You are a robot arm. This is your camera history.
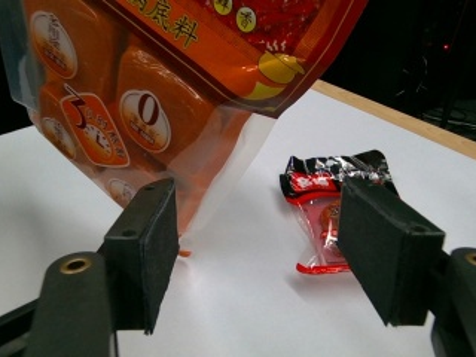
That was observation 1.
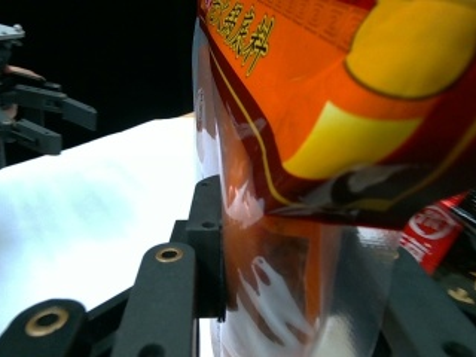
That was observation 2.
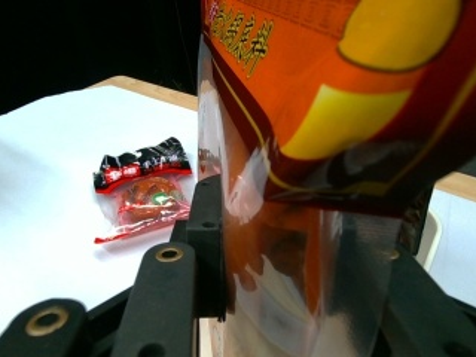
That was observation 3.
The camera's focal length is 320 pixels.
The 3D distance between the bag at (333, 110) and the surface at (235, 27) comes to 2.1 in.
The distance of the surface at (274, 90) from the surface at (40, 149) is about 20.2 in.
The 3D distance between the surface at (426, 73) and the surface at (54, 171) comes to 18.7 in.
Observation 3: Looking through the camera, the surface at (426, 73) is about 1.3 in away.
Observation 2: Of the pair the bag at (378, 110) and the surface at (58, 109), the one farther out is the surface at (58, 109).
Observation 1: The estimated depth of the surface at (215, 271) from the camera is 10.6 in.
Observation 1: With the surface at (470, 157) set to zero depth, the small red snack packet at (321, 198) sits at -3.5 in.
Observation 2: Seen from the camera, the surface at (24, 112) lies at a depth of 14.2 in.
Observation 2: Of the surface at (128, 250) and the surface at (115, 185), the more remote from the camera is the surface at (115, 185).
